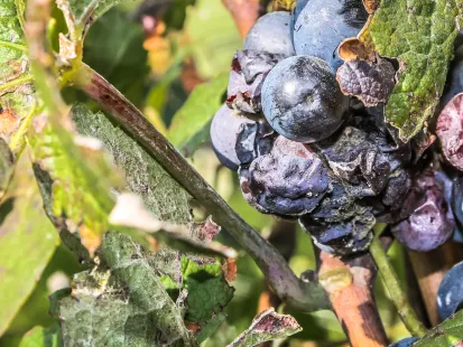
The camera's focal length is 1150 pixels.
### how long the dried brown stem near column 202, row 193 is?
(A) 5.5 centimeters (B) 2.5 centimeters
(A)

